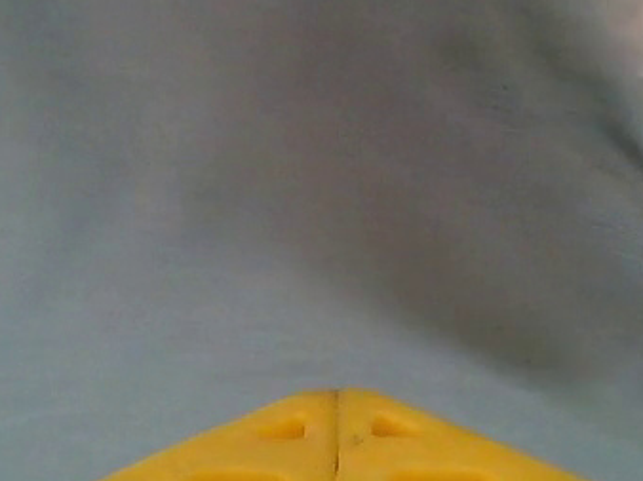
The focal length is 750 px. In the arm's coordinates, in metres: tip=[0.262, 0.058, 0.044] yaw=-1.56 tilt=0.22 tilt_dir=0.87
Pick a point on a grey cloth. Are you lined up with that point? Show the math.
Grey cloth: pixel (174, 86)
Where the gripper would land: (374, 301)
Offset right in the image: about -0.032 m
Offset up in the image: about 0.035 m
Image right, in the arm's axes = (cos(yaw), sin(yaw)) = (cos(-1.56), sin(-1.56)) = (0.011, -1.000)
Image up, in the arm's axes = (-sin(yaw), cos(yaw)) = (1.000, 0.011)
Move = offset right * image right + offset up * image up = -0.032 * (0.011, -1.000) + 0.035 * (1.000, 0.011) = (0.035, 0.032) m
New position = tip + move = (0.262, 0.058) + (0.035, 0.032) = (0.297, 0.090) m
Distance to move = sqrt(0.035^2 + 0.032^2) = 0.047 m
Lined up (within 0.02 m)? 0.047 >= 0.02, so no
